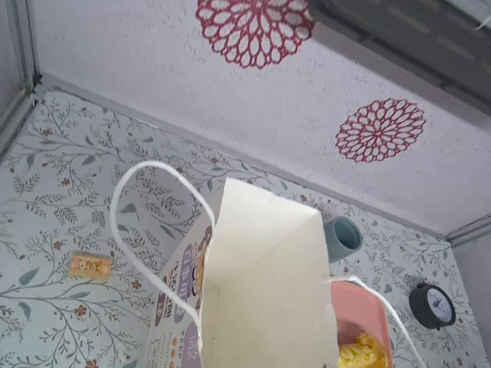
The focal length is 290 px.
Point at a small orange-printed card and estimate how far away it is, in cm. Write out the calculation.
Position in the image: (93, 267)
Edges: (70, 263), (109, 269)
Span in the image = √((109 − 70)² + (269 − 263)²) = 39 px
Actual span ≈ 5.9 cm
Depth = focal length × actual span / span in the image = 290 × 5.9 / 39 = 43.9 cm
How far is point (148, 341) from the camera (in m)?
0.447
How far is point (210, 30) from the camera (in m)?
0.525
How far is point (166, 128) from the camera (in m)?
0.665
